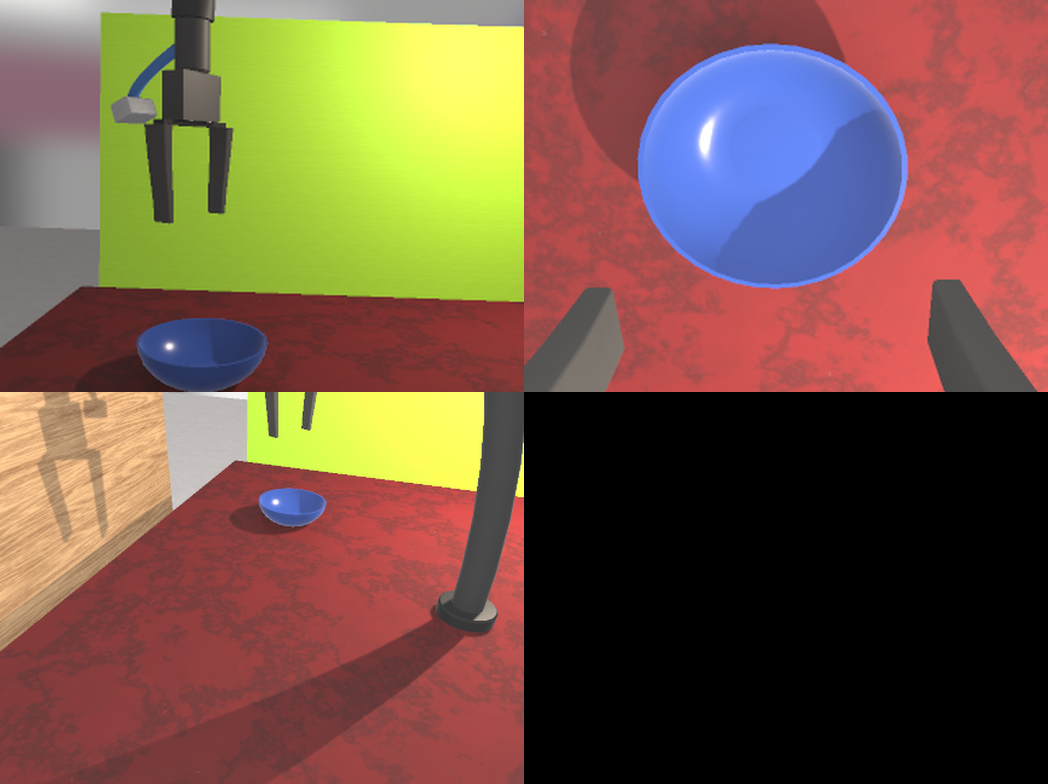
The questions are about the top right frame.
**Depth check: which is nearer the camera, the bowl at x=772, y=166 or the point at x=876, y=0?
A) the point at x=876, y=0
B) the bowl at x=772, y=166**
A) the point at x=876, y=0

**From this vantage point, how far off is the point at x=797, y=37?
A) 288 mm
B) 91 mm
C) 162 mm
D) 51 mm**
A) 288 mm

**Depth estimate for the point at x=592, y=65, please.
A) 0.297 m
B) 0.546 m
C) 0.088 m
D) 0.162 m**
A) 0.297 m

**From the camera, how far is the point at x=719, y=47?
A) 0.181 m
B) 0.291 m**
B) 0.291 m

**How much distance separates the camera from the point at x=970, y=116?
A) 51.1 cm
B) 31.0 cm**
B) 31.0 cm

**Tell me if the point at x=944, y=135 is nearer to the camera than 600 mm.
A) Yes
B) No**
A) Yes

